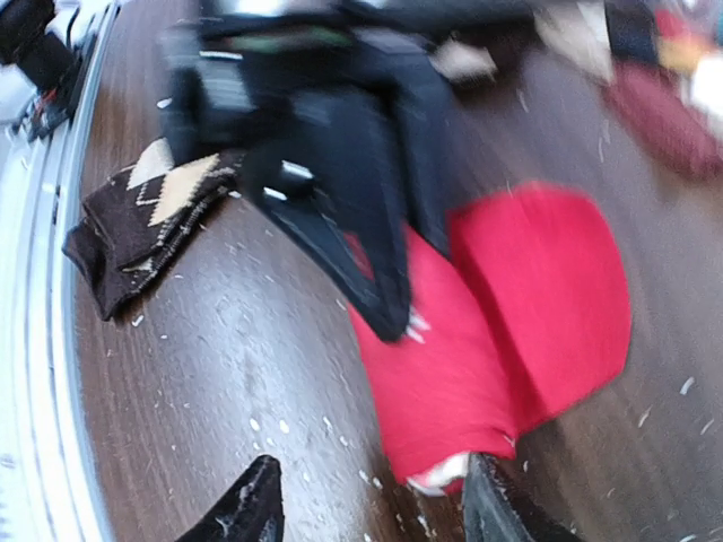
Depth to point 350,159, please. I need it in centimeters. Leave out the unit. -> 9.4
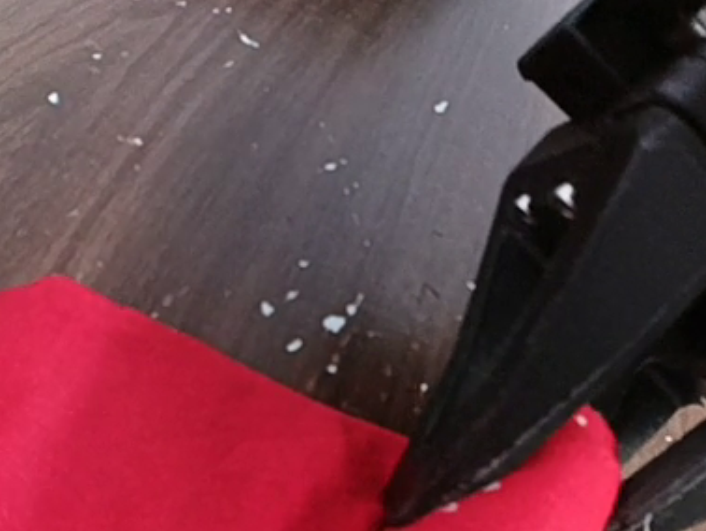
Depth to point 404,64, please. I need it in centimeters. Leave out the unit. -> 21.7
